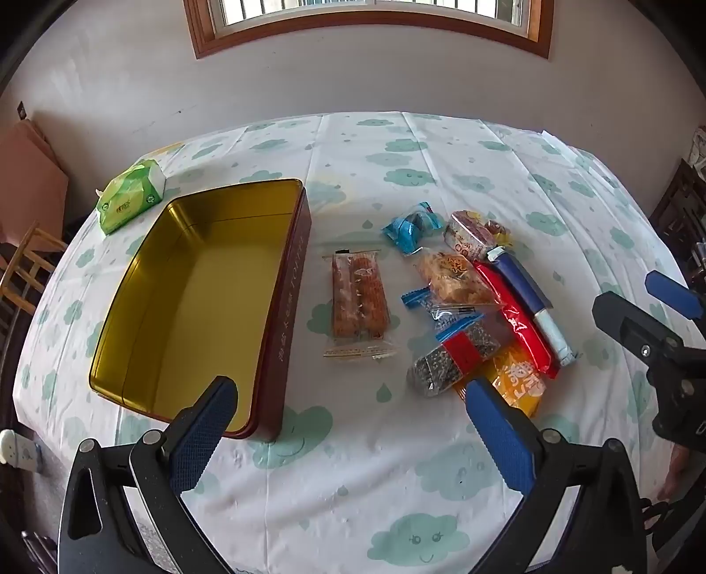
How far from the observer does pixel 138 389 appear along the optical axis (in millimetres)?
191

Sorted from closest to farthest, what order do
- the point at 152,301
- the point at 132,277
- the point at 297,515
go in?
the point at 297,515, the point at 132,277, the point at 152,301

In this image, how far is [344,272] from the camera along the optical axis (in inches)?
8.73

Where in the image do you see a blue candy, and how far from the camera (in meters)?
(411, 228), 0.244 meters

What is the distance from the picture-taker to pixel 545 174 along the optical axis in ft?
1.121

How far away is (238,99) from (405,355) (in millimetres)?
1312

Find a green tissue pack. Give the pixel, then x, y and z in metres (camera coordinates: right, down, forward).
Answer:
[130, 194], at (-0.362, -0.173, 0.312)

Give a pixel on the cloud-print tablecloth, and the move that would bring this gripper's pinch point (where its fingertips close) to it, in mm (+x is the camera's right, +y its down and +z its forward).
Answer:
[397, 486], offset (32, 90, 20)

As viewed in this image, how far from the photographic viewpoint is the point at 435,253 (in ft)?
0.725

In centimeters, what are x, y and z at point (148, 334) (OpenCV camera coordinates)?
(-20.9, 3.5, 22.1)

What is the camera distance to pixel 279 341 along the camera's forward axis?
17.9 centimetres

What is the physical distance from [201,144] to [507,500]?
749 millimetres

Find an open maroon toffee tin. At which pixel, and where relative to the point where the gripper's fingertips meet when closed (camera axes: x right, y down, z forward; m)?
(199, 300), offset (-0.151, -0.034, 0.110)

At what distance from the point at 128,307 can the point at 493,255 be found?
13.65 inches

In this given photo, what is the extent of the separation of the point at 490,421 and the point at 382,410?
111 millimetres

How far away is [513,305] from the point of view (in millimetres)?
176

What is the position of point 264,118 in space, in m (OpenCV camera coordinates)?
(-0.402, -0.835, 1.005)

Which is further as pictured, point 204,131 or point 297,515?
point 204,131

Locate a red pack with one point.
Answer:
[516,318]

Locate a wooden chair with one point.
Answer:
(22, 274)

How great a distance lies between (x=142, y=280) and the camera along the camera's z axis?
0.740ft

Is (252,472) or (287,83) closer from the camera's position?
(252,472)

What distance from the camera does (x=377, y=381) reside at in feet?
0.631
